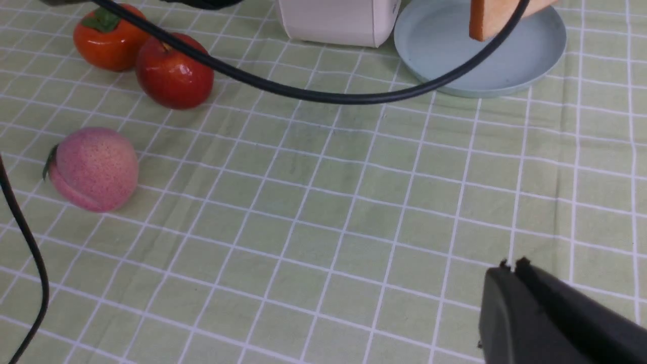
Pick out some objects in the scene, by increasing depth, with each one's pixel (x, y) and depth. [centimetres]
pink peach: [96, 169]; 42.0 cm
gray plate: [431, 38]; 55.3 cm

